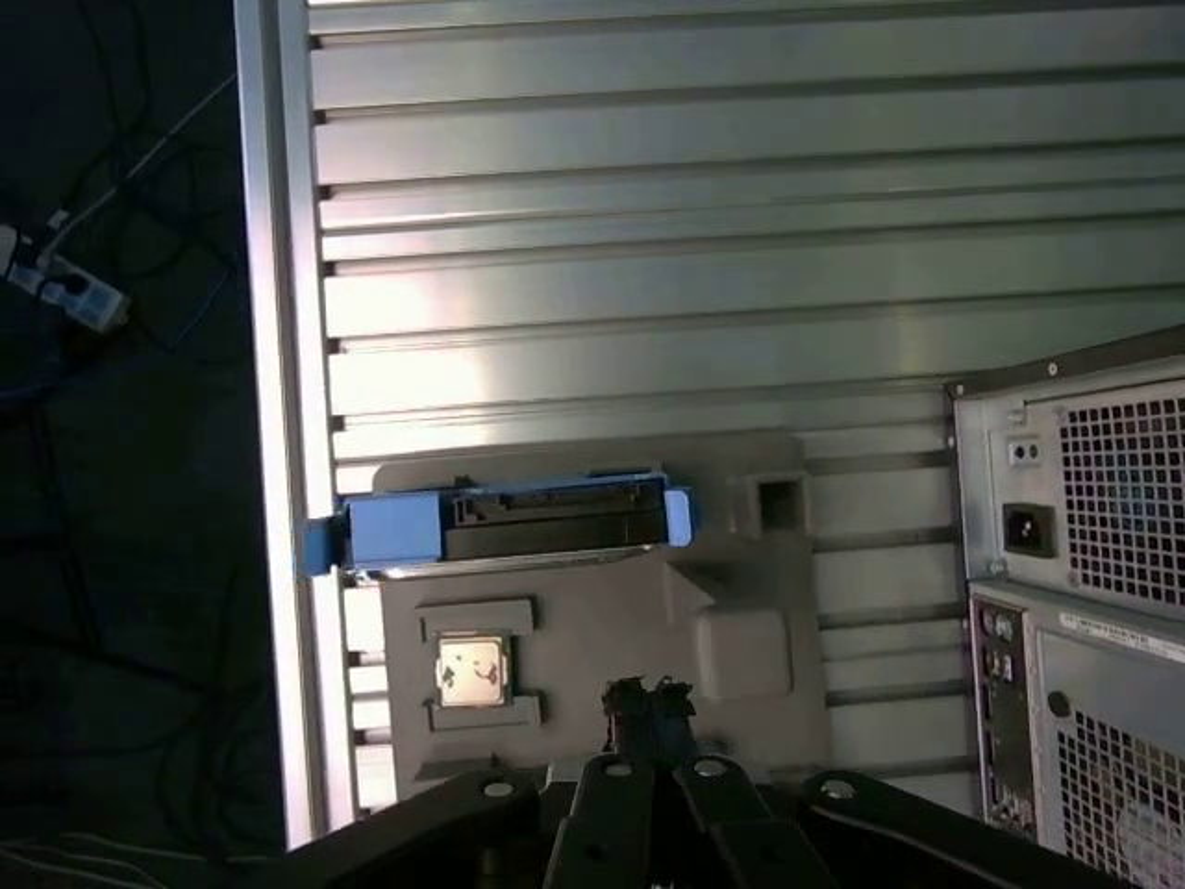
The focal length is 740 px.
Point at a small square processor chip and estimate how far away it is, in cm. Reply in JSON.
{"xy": [473, 673], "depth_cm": 35.0}
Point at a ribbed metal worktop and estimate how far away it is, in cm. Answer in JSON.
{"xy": [648, 223], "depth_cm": 37.9}
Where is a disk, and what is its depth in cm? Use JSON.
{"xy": [502, 525], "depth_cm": 21.8}
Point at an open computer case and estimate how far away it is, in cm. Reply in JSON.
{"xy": [1074, 558], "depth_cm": 31.1}
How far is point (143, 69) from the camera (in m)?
1.200
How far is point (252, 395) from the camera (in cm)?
119.0
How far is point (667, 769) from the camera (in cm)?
12.0
